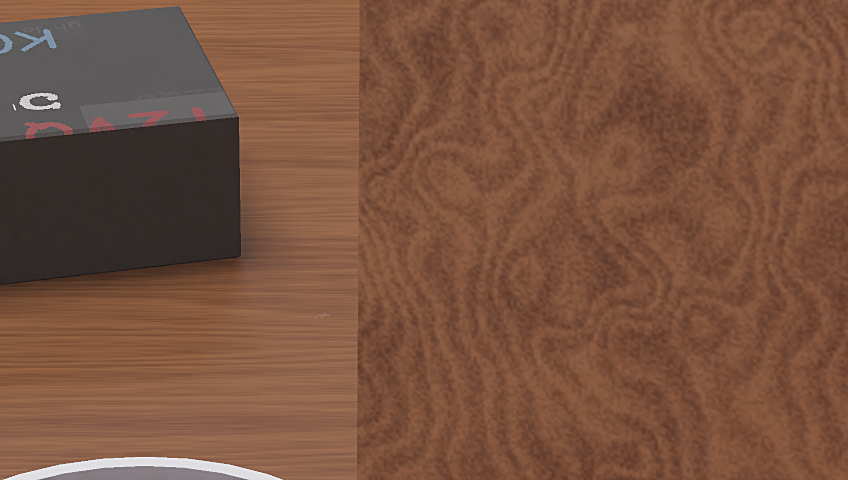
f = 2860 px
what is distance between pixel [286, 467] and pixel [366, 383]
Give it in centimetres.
28.5 centimeters
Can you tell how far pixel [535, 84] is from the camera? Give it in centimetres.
32.9 centimeters
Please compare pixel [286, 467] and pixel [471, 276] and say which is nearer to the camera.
Pixel [471, 276]
